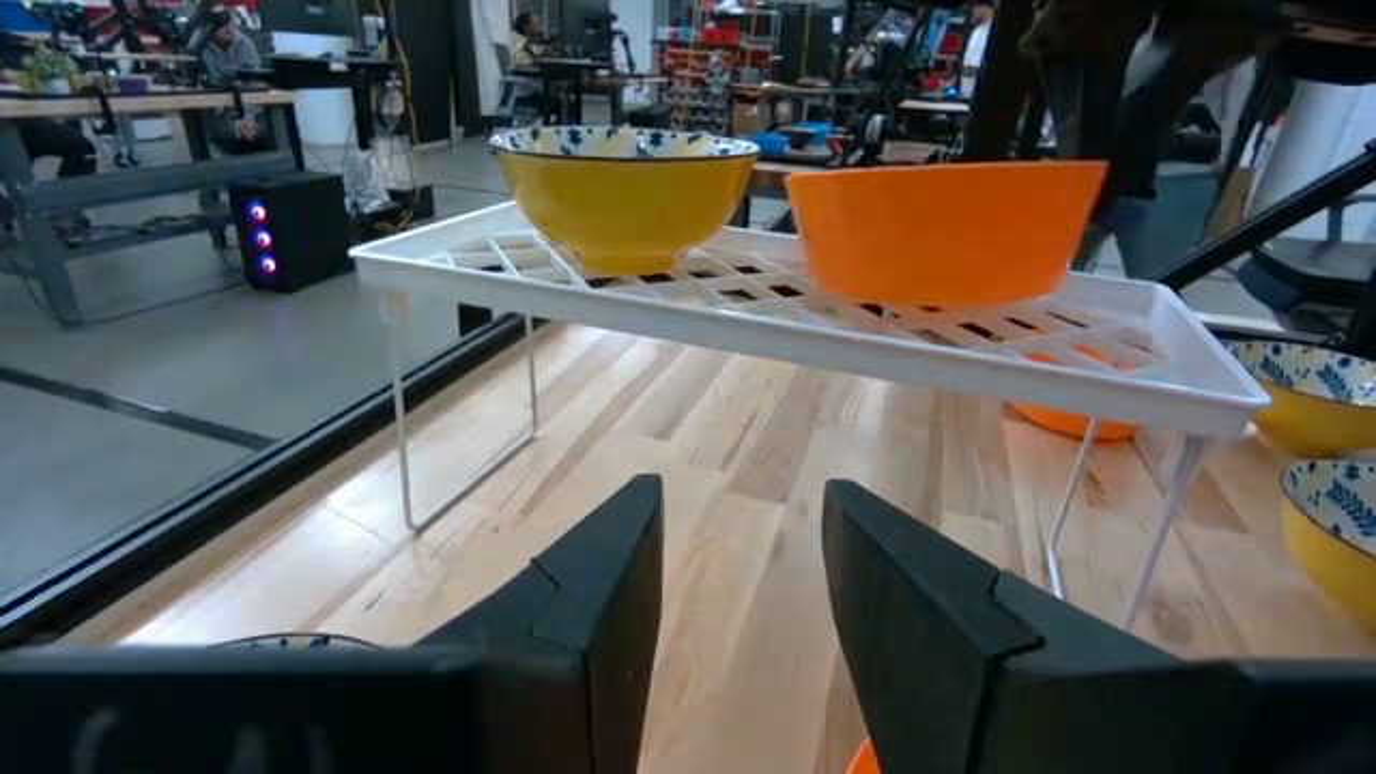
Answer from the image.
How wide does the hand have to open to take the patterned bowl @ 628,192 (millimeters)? 99
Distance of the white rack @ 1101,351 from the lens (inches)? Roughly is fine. 10
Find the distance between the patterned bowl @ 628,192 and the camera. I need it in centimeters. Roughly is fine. 28
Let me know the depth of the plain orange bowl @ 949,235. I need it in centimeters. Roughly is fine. 24
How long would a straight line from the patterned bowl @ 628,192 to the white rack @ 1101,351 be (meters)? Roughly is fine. 0.19
